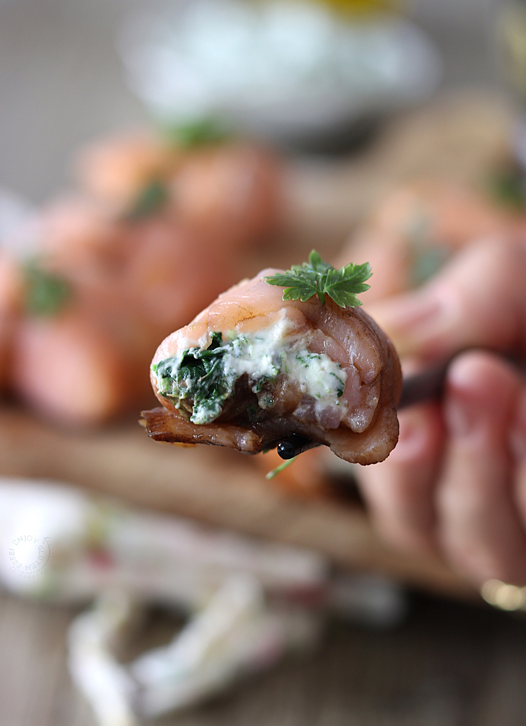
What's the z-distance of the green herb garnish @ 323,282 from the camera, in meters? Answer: 0.187
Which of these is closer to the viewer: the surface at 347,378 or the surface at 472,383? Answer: surface at 347,378
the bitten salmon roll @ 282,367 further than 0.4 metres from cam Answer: no
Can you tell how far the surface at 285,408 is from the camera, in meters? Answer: 0.188
